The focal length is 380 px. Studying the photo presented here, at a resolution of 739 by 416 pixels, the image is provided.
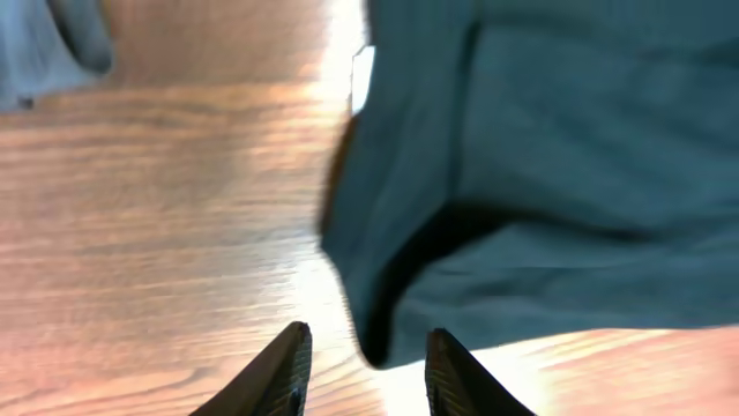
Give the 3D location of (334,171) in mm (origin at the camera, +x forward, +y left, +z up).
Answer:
(181, 18, 18)

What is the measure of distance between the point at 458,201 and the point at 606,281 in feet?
0.399

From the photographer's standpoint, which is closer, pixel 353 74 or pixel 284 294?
pixel 353 74

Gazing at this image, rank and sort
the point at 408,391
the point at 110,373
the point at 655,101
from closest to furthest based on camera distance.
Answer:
the point at 655,101 → the point at 110,373 → the point at 408,391

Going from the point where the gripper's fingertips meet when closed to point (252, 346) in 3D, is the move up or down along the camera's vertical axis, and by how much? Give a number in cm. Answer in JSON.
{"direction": "down", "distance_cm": 4.8}

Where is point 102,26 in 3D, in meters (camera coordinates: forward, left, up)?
(0.136, 0.098, 0.067)

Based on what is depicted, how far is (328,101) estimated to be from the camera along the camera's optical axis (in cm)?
16.6

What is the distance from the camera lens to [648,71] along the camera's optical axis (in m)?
0.179

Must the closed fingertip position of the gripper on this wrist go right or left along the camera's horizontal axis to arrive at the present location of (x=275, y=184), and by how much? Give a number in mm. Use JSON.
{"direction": "left", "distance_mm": 45}

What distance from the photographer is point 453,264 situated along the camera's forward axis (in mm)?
210

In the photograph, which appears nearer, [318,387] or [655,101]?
[655,101]

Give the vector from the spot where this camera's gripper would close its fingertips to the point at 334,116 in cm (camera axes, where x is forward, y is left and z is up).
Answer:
(7.4, 1.6, 7.5)

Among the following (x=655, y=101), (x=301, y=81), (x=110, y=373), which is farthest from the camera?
(x=110, y=373)

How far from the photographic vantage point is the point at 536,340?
25.4 centimetres

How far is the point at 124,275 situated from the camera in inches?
7.52

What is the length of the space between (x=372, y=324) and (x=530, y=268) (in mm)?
100

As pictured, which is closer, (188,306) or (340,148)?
(340,148)

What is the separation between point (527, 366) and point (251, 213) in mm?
218

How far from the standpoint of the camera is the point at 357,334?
0.745ft

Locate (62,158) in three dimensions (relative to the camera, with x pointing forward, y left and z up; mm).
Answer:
(162, 134, 22)

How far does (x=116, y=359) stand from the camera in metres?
0.214

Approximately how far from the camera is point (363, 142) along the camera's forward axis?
0.579 ft

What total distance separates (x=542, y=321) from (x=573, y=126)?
0.128 meters

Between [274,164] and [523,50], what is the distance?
12.5 cm

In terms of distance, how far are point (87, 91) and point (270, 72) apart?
0.075 m

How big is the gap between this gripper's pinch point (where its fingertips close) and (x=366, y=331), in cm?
13.7

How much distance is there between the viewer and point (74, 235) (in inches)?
7.00
